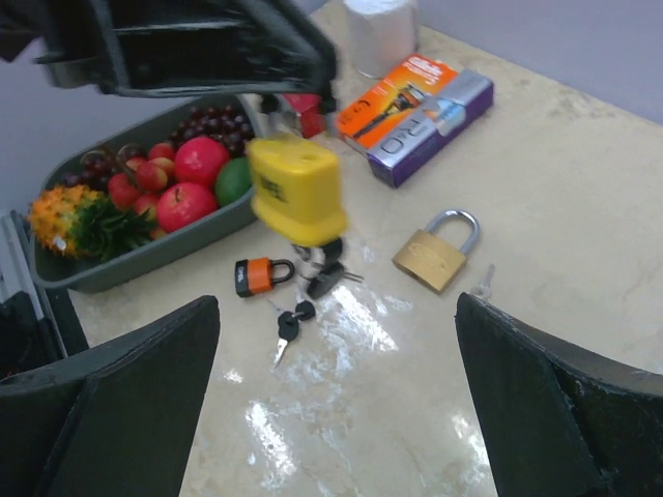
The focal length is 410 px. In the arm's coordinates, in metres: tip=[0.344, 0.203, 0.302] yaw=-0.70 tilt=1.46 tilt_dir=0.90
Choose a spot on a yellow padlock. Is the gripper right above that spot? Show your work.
Yellow padlock: pixel (295, 173)
Going straight down, the gripper lands at: (413, 433)
Offset right in the image: about -0.010 m
Offset up in the image: about 0.046 m
Image right, in the arm's axes = (cos(yaw), sin(yaw)) = (cos(-0.70), sin(-0.70)) = (0.765, -0.644)
Image up, in the arm's axes = (-sin(yaw), cos(yaw)) = (0.644, 0.765)
Move = offset right * image right + offset up * image up = -0.010 * (0.765, -0.644) + 0.046 * (0.644, 0.765) = (0.022, 0.042) m
Target = tip + move = (0.344, 0.203) + (0.022, 0.042) = (0.366, 0.245) m
Distance to move = sqrt(0.022^2 + 0.042^2) = 0.047 m
Lined up (within 0.02 m)? 0.047 >= 0.02, so no
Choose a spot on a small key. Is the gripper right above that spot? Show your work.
Small key: pixel (288, 325)
Going straight down, the gripper lands at: (413, 433)
Offset right in the image: about -0.126 m
Offset up in the image: about 0.117 m
Image right, in the arm's axes = (cos(yaw), sin(yaw)) = (cos(-0.70), sin(-0.70)) = (0.765, -0.644)
Image up, in the arm's axes = (-sin(yaw), cos(yaw)) = (0.644, 0.765)
Move = offset right * image right + offset up * image up = -0.126 * (0.765, -0.644) + 0.117 * (0.644, 0.765) = (-0.021, 0.171) m
Target = tip + move = (0.344, 0.203) + (-0.021, 0.171) = (0.323, 0.374) m
Distance to move = sqrt((-0.021)^2 + 0.171^2) = 0.172 m
Lined up (within 0.02 m)? 0.172 >= 0.02, so no
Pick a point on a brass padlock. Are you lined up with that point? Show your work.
Brass padlock: pixel (427, 258)
Going straight down, the gripper lands at: (413, 433)
Offset right in the image: about 0.035 m
Offset up in the image: about 0.174 m
Image right, in the arm's axes = (cos(yaw), sin(yaw)) = (cos(-0.70), sin(-0.70)) = (0.765, -0.644)
Image up, in the arm's axes = (-sin(yaw), cos(yaw)) = (0.644, 0.765)
Move = offset right * image right + offset up * image up = 0.035 * (0.765, -0.644) + 0.174 * (0.644, 0.765) = (0.139, 0.111) m
Target = tip + move = (0.344, 0.203) + (0.139, 0.111) = (0.483, 0.314) m
Distance to move = sqrt(0.139^2 + 0.111^2) = 0.178 m
Lined up (within 0.02 m)? 0.178 >= 0.02, so no
